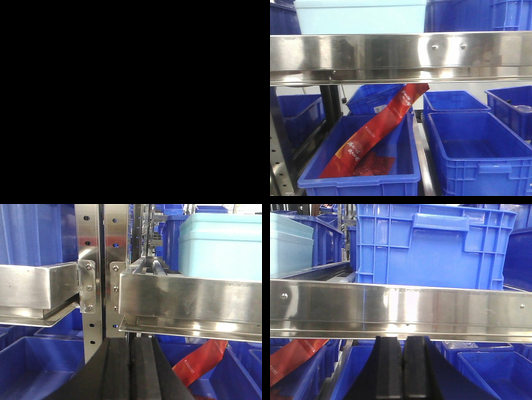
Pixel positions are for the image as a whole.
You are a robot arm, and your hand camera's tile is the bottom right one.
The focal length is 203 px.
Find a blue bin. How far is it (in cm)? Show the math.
Pixel: (433, 249)
Edge pixels: (356, 241), (506, 249)
Apparent size = √((506 - 356)² + (249 - 241)²) = 150 px
True size ≈ 30.0 cm
Distance = focal length × true size / apparent size = 203 × 30.0 / 150 = 40.6 cm
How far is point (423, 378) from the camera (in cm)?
8.4
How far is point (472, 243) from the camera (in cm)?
40.1
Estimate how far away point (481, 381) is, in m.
0.809
